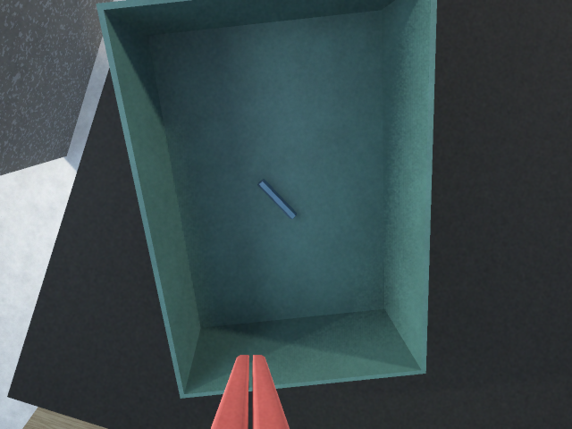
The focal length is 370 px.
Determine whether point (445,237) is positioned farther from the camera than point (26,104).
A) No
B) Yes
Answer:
A
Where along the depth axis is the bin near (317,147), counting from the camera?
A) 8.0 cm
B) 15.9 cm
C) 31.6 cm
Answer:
C
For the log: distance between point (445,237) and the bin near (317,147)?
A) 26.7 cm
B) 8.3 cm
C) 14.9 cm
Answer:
C
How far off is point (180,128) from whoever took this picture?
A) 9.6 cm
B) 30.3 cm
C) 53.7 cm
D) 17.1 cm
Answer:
B
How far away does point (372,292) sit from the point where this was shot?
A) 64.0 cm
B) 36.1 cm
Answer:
B
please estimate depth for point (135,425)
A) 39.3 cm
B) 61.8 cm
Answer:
A
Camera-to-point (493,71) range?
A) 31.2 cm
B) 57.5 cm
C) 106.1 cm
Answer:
A
